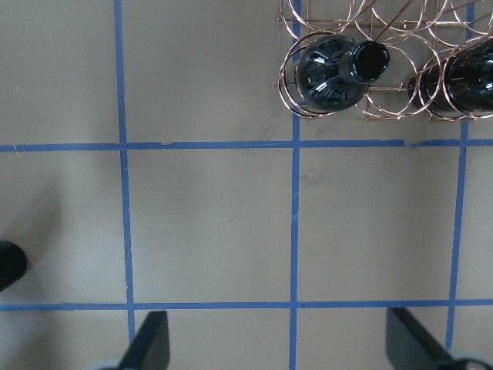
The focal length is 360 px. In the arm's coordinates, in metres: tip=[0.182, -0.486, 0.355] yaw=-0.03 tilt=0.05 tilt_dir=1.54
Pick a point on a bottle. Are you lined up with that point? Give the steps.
Bottle: pixel (336, 69)
Where the gripper would land: (257, 208)
Offset right in the image ~ 0.069 m
Offset up in the image ~ 0.146 m
Image right, in the arm's axes = (cos(yaw), sin(yaw)) = (cos(-0.03), sin(-0.03)) = (1.000, -0.030)
Image up, in the arm's axes = (-sin(yaw), cos(yaw)) = (0.030, 1.000)
Move = offset right * image right + offset up * image up = 0.069 * (1.000, -0.030) + 0.146 * (0.030, 1.000) = (0.073, 0.144) m
New position = tip + move = (0.182, -0.486) + (0.073, 0.144) = (0.255, -0.342) m
Length of the move = sqrt(0.073**2 + 0.144**2) = 0.161 m
Lined up (within 0.02 m)? 0.161 >= 0.02, so no
